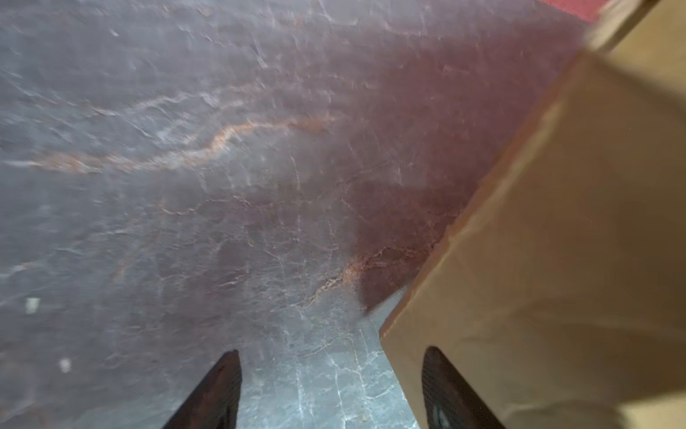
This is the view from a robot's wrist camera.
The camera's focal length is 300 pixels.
Question: What's the distance to the surface at (180, 308) from the camera position in centimetres? A rough figure will do.
Answer: 15 centimetres

Question: If I'm looking through this camera, how far away is the surface at (254, 85) in centimetres? A rough figure will do.
Answer: 20 centimetres

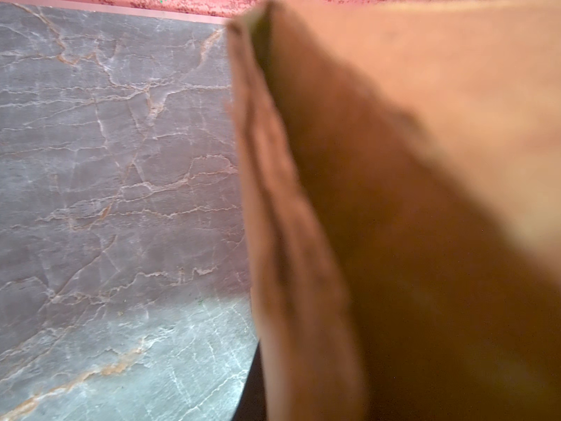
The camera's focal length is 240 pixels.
Question: What's the distance to the surface at (31, 303) from the camera position in centimetres? A rough figure will do.
Answer: 14 centimetres

Question: If I'm looking through this camera, how far away is the surface at (76, 205) in centimetres? A rough figure will do.
Answer: 16 centimetres

